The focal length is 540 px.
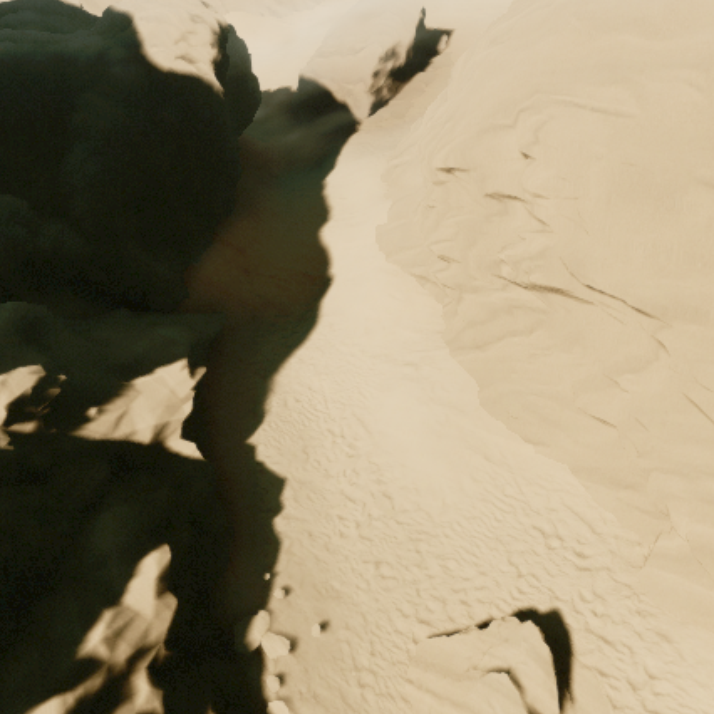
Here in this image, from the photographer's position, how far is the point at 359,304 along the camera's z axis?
23414 millimetres

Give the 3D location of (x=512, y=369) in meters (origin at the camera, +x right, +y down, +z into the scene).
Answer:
(4.84, 0.28, 17.73)

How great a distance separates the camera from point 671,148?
12.3 meters

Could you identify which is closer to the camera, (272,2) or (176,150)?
(176,150)

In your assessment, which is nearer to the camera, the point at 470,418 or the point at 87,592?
the point at 87,592

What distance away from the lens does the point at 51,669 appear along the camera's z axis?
36.4 ft

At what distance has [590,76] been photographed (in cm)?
1296

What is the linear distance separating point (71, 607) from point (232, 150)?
22750 millimetres

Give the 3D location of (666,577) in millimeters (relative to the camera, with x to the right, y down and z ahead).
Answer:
(7064, 4974, 13855)

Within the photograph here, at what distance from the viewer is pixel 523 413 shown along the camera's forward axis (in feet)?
56.0

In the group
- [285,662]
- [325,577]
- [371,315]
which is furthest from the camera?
[371,315]

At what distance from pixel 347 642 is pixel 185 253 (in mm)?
19424

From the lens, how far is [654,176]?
40.5 ft

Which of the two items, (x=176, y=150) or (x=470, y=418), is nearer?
(x=470, y=418)

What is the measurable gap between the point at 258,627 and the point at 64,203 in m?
21.6

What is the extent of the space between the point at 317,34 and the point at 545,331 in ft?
142

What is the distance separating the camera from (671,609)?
13654mm

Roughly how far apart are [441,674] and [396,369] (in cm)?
1002

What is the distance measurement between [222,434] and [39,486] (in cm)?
692

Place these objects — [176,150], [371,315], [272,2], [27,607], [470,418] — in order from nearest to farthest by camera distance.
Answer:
[27,607]
[470,418]
[371,315]
[176,150]
[272,2]

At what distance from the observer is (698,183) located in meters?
12.1

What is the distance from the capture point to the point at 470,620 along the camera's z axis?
14.6 meters

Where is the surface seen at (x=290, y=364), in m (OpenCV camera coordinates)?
(-2.90, 0.22, 22.92)
